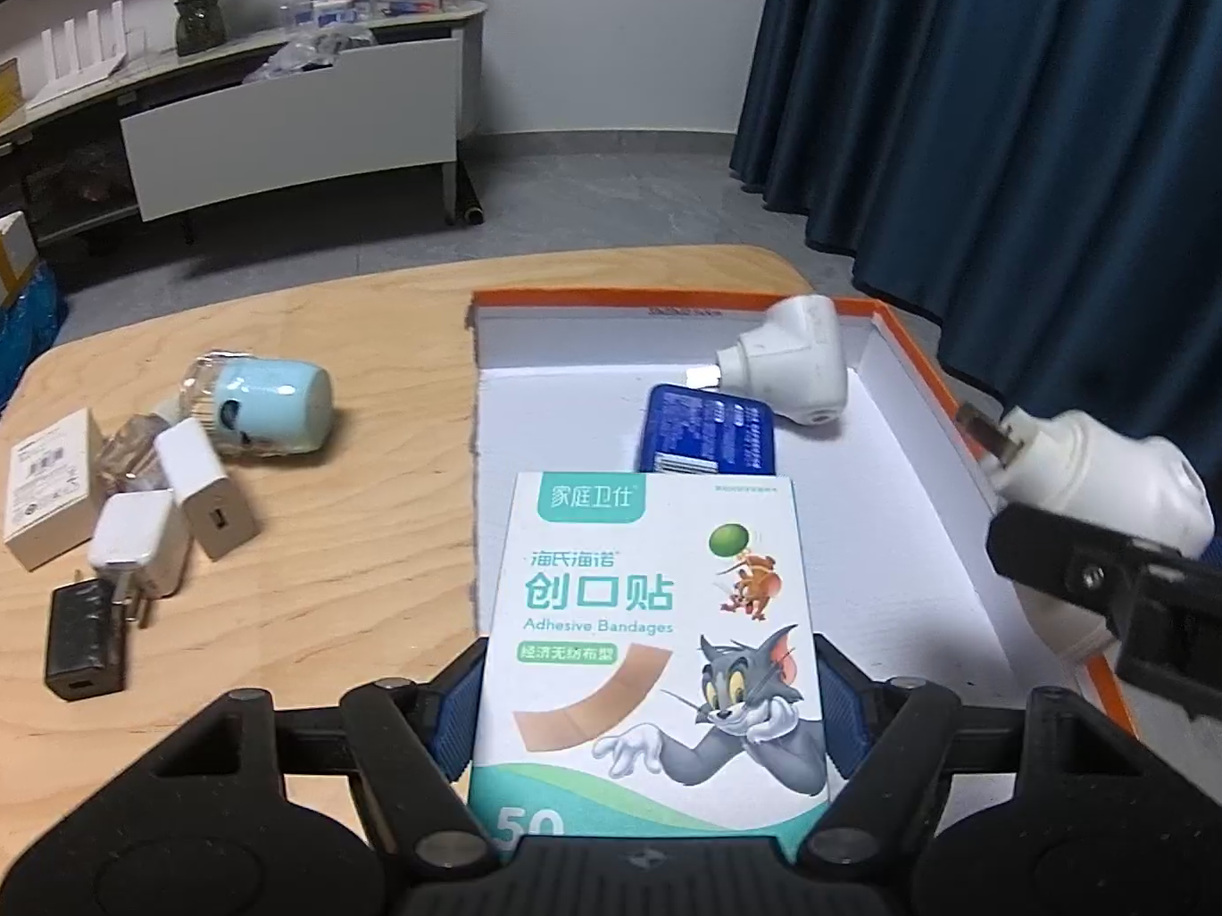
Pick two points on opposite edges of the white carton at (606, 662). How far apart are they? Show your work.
Real size ≈ 6.7 cm
Edges: (487, 661), (815, 664)
Apparent size = √((815 - 487)² + (664 - 661)²) = 328 px
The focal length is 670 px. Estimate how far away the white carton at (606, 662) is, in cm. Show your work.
Distance = focal length × real size / apparent size = 670 × 6.7 / 328 = 13.7 cm
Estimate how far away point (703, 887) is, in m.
0.06
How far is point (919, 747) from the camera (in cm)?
8.0
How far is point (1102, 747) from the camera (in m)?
0.07
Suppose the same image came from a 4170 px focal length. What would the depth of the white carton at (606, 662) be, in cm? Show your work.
Distance = focal length × real size / apparent size = 4170 × 6.7 / 328 = 85.2 cm
